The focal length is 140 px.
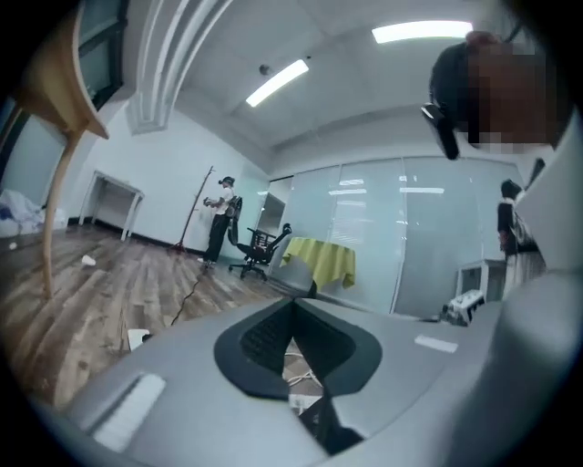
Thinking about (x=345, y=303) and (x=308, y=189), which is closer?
(x=345, y=303)

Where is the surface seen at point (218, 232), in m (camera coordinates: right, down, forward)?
(-1.222, 0.013, 2.186)

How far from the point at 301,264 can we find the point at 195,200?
2358mm

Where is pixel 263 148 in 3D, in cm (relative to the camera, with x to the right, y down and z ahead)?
(-77.1, -243.3, 363.2)

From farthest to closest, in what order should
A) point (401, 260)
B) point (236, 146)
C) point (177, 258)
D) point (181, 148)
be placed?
point (236, 146) → point (181, 148) → point (177, 258) → point (401, 260)

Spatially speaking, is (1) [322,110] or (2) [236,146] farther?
(2) [236,146]

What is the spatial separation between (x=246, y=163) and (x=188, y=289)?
10.480 feet

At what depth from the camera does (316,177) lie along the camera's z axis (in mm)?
2788

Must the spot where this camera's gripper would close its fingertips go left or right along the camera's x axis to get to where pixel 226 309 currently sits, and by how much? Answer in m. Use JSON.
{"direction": "left", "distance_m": 0.477}

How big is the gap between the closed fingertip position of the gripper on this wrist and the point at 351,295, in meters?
2.053

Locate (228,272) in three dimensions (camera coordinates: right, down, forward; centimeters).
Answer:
(-97.6, 64.6, 201.9)

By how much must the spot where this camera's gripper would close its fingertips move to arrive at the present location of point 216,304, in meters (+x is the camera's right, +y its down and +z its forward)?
(-0.571, 0.504, 0.798)

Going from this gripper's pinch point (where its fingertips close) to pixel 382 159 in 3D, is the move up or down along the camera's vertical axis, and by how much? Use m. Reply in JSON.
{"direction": "up", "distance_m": 1.318}

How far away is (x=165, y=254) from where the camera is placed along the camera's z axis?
65.68 inches

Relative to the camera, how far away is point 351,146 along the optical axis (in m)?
2.446

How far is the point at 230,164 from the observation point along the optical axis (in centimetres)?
289.2

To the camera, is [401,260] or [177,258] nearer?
[401,260]

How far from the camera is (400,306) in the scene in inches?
52.73

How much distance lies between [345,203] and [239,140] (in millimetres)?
2999

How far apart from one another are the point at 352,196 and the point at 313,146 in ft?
6.151

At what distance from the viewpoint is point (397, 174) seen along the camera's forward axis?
177.7 centimetres

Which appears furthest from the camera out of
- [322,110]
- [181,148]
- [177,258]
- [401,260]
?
[322,110]

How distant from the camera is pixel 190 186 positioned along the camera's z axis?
2299 millimetres

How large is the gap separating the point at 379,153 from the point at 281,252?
2.672 m

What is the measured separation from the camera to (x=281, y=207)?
336.8cm

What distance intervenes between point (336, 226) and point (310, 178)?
1.325 m
